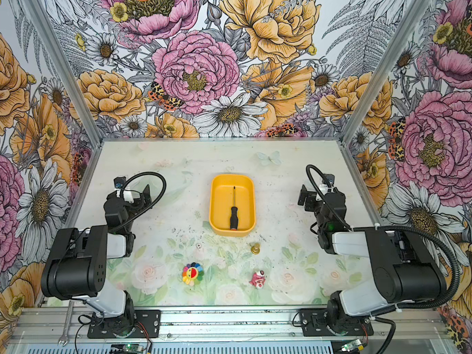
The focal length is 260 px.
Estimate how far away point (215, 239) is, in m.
0.93
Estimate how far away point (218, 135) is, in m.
1.27
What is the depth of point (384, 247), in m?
0.49
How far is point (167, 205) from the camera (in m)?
1.02
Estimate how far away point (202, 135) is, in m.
1.28
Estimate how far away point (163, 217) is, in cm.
97.9
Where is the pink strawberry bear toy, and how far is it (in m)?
(258, 279), 0.794 m
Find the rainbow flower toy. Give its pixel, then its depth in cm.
(192, 273), 83.5 cm
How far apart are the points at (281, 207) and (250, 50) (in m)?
0.60
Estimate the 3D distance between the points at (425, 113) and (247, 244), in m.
0.71
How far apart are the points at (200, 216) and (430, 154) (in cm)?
77.3
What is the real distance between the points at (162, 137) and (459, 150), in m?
1.09
